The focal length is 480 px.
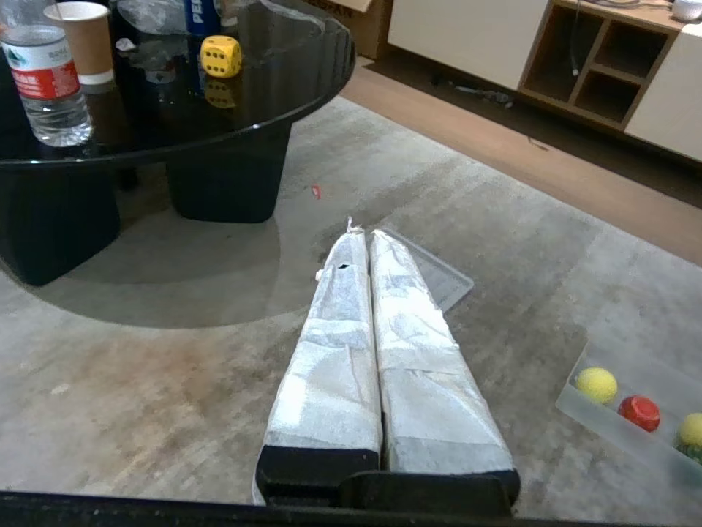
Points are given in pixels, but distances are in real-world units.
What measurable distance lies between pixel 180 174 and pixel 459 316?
0.71 meters

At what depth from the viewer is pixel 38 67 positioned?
493 mm

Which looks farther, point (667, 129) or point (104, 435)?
point (667, 129)

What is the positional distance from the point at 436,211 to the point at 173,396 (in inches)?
33.16

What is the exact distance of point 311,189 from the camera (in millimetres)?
1336

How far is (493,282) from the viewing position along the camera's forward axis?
1.14 m

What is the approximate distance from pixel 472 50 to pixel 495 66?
0.11 meters

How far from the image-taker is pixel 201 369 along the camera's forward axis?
2.832 ft

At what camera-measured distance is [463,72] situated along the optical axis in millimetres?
2080

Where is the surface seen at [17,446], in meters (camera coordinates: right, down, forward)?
(-0.534, 0.292, 0.715)

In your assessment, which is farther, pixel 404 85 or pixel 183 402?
pixel 404 85

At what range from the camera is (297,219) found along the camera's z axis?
123.1 cm

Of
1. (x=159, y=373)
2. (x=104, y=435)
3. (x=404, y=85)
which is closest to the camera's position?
(x=104, y=435)

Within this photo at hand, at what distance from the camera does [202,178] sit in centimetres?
109.3

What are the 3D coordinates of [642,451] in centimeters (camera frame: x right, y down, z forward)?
(51.3, 33.3, 85.8)

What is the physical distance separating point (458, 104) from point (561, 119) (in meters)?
0.40

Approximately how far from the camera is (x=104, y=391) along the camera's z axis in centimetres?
80.2

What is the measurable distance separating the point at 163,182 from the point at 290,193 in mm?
348

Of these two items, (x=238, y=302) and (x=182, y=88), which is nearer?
(x=182, y=88)

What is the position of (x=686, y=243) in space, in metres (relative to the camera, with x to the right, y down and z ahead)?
(0.937, -0.056, 1.380)

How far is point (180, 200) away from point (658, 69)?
4.691ft

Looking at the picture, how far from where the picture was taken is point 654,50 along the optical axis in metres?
1.51

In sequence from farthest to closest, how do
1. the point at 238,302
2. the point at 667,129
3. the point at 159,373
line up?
the point at 667,129
the point at 238,302
the point at 159,373
